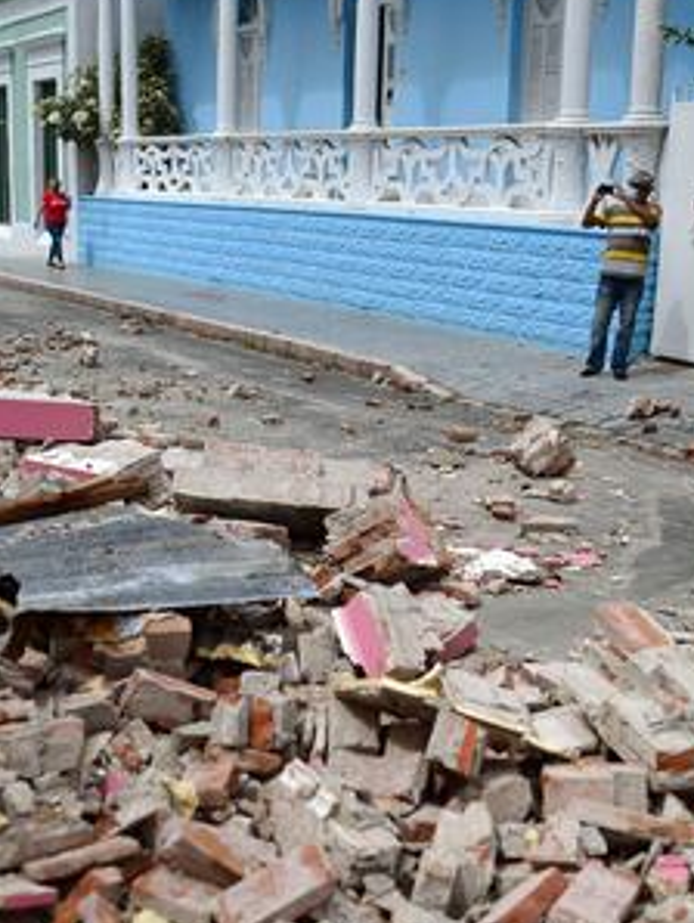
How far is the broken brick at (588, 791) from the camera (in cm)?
353.3
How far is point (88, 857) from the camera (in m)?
3.148
